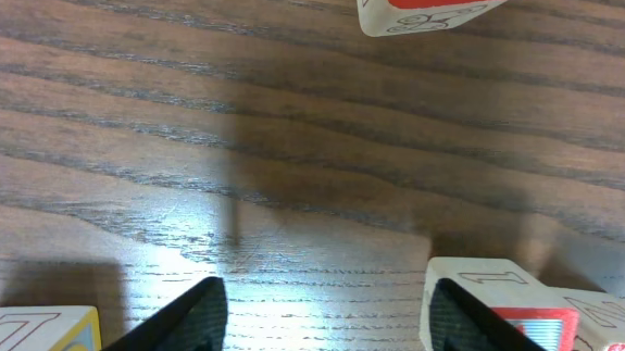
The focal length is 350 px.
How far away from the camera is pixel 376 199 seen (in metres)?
0.11

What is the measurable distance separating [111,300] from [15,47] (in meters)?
0.08

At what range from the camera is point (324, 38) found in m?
0.10

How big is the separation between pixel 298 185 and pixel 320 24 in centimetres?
4.7

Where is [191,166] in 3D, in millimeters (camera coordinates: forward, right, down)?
(106, -36, -3)

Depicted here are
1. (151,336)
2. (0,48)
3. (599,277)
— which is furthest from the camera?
(599,277)

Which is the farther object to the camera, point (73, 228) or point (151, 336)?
point (73, 228)

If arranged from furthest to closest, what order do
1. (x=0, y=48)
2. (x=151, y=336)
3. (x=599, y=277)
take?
(x=599, y=277), (x=0, y=48), (x=151, y=336)

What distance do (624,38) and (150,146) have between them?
147 millimetres

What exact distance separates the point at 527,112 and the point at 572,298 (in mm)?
63

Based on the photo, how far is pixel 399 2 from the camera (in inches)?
2.81

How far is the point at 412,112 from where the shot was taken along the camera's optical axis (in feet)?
0.34

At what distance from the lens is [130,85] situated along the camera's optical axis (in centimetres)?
10.1

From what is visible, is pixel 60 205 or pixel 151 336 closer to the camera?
pixel 151 336

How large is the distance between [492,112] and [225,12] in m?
0.08

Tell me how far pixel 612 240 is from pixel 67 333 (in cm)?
17.2

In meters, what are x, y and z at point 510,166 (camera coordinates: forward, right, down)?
(0.110, 0.063, -0.003)

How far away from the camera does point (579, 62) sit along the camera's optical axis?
104mm

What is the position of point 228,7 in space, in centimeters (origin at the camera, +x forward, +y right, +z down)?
(9.7, -2.3, -4.7)

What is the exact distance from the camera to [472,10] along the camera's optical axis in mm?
80

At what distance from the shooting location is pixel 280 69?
0.10 m

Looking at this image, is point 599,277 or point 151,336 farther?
point 599,277

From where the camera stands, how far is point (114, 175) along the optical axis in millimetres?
105
